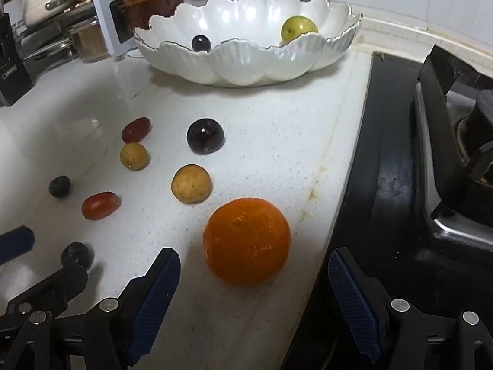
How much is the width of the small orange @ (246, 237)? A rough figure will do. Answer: about 42 mm
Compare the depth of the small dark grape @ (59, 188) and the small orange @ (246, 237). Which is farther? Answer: the small dark grape
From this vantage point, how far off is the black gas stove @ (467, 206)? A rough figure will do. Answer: about 114 mm
